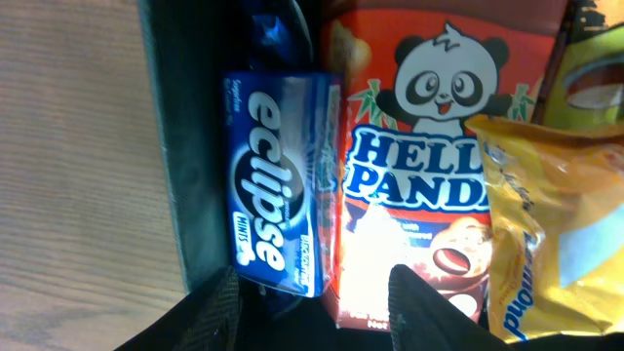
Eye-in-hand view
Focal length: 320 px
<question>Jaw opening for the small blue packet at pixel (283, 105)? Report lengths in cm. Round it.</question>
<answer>4 centimetres</answer>
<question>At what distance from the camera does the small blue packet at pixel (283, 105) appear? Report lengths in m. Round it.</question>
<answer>0.09 metres</answer>
